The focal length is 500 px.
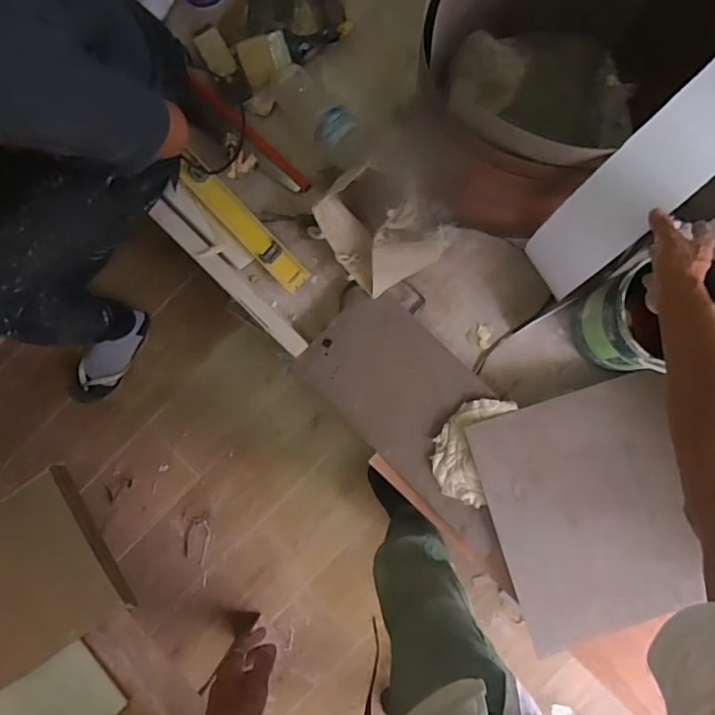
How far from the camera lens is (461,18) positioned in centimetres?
81.3

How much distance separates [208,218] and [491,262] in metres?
0.564

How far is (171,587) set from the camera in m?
1.349

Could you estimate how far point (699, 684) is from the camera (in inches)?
8.75

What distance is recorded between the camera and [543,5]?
920 millimetres

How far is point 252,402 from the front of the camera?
4.523ft

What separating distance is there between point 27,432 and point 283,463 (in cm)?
73.7

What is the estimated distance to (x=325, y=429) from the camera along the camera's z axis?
1.338m

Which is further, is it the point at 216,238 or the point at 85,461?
the point at 85,461

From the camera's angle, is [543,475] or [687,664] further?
[543,475]

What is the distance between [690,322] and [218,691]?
613mm

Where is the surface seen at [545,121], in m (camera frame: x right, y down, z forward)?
(0.375, -0.466, 1.016)

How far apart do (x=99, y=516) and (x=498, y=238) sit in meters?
1.242

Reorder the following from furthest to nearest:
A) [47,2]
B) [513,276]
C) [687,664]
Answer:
1. [513,276]
2. [47,2]
3. [687,664]

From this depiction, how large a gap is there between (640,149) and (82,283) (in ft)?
3.303

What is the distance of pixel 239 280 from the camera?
99.6cm

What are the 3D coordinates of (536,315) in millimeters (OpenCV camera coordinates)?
(332, -74, 932)

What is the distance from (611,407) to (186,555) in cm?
112.1

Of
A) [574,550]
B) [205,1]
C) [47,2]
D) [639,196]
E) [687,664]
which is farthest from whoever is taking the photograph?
[205,1]

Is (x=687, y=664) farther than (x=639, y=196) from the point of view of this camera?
No

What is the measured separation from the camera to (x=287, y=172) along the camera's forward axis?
102.1 cm

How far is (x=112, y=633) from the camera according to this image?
0.817 m

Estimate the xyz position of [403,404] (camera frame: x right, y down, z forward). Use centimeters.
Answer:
(8.5, 8.9, 92.1)
